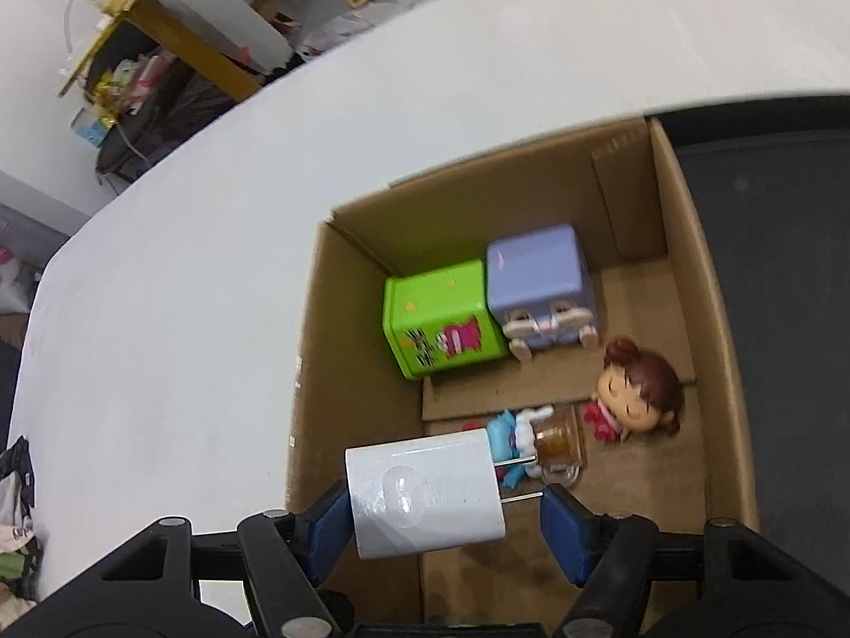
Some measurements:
From this view, does the box located at 436,322 appear narrower than 0.08 m? Write 1 for yes and 0 for no. 1
Does the purple cube toy have a width below 0.09 m? Write 1 for yes and 0 for no. 1
Measured from the camera's view, what's the offset of the purple cube toy located at 540,287 from the box located at 436,322 in left/right, up/down and forward/back? Right: 0.045 m, then up: 0.014 m, then back: 0.015 m
